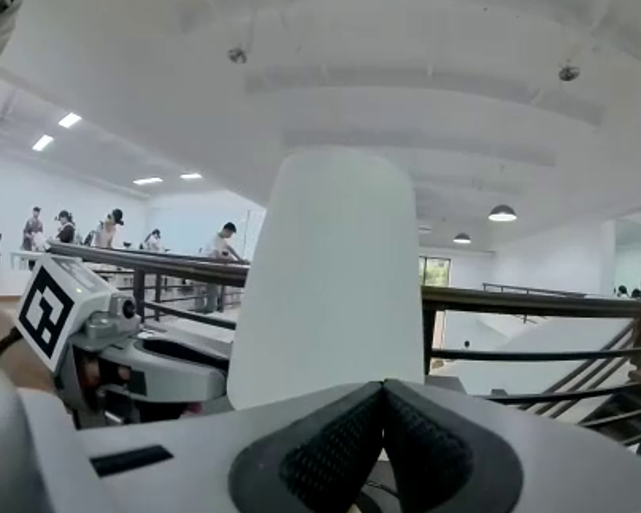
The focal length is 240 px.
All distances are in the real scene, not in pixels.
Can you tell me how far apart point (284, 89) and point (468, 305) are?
4116 mm

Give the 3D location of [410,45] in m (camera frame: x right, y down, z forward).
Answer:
(0.931, -2.623, 2.251)

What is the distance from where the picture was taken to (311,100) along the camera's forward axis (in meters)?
3.661

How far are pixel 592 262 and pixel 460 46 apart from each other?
3885mm

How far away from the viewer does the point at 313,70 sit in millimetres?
3032

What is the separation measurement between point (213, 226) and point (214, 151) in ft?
7.100

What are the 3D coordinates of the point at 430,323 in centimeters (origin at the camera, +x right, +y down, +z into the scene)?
(38.2, 23.9, 76.1)

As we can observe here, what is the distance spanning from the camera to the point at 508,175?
13.145 ft

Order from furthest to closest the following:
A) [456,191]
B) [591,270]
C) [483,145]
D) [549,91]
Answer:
[456,191] > [483,145] > [591,270] > [549,91]

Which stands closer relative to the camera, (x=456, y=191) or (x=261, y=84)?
(x=261, y=84)

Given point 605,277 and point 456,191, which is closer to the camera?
point 605,277

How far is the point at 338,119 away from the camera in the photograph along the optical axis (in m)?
4.041

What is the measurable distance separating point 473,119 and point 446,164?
138.9cm

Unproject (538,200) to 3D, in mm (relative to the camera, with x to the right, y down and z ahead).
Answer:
(4684, -1313, 3790)

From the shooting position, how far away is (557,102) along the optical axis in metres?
2.009

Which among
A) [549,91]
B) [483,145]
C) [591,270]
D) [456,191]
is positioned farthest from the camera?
[456,191]

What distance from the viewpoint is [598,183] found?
205.5 centimetres

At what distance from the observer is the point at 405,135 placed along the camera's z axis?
4.050m

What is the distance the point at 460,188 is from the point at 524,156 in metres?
1.747

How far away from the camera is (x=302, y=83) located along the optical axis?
3.299 m

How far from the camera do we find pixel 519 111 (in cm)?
253.5

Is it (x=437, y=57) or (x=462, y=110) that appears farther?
(x=462, y=110)

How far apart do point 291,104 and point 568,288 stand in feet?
19.716
